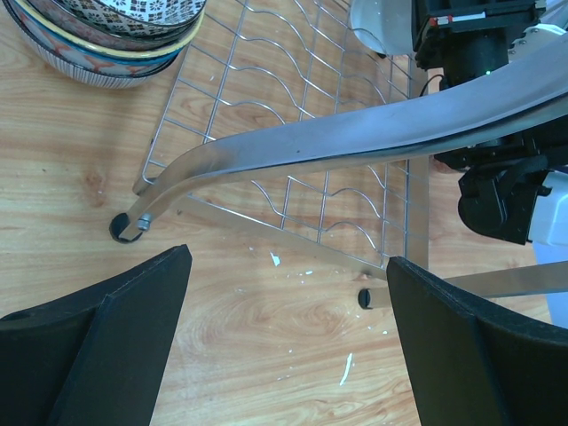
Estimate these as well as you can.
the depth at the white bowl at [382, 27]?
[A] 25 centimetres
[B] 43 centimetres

B

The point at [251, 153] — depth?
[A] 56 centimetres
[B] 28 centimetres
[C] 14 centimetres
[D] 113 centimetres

C

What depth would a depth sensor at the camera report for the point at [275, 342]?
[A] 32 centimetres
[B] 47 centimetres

A

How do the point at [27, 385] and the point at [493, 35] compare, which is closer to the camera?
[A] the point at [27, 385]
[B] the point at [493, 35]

A

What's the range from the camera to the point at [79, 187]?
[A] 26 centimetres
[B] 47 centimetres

A

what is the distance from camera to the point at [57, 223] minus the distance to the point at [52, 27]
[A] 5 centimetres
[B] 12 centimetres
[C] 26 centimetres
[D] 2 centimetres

A

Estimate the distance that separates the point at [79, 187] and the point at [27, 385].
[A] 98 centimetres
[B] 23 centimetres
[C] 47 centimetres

B

